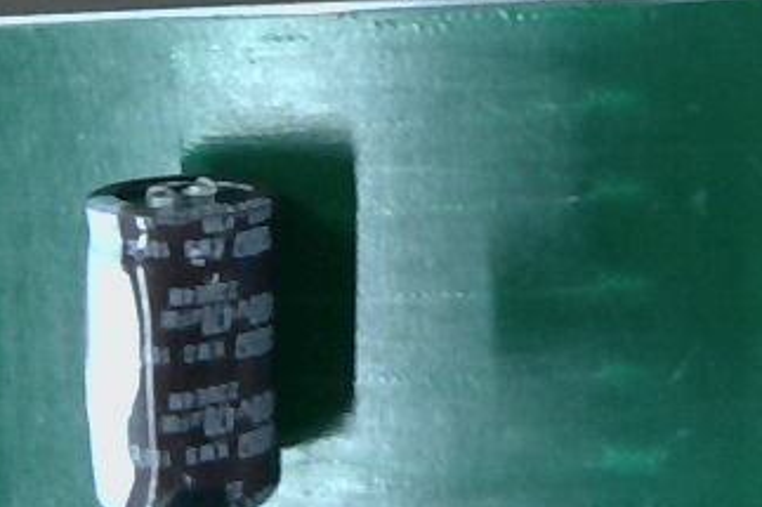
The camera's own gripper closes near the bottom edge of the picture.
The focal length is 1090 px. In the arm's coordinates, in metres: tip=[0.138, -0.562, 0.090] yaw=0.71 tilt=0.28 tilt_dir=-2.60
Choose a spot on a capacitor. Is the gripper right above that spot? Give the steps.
Capacitor: at (178, 244)
Going straight down, the gripper lands at: (585, 447)
Gap right in the picture: about -0.062 m
Gap up in the picture: about 0.036 m
Picture right, in the arm's axes = (cos(yaw), sin(yaw)) = (cos(0.71), sin(0.71)) = (0.758, 0.652)
Picture up, in the arm's axes = (-sin(yaw), cos(yaw)) = (-0.652, 0.758)
Move = gap right * picture right + gap up * picture up = -0.062 * (0.758, 0.652) + 0.036 * (-0.652, 0.758) = (-0.070, -0.013) m
Goal = tip + move = (0.138, -0.562) + (-0.070, -0.013) = (0.068, -0.575) m
Length of the move = sqrt((-0.070)^2 + (-0.013)^2) = 0.071 m
Lined up (within 0.02 m)? 0.071 >= 0.02, so no
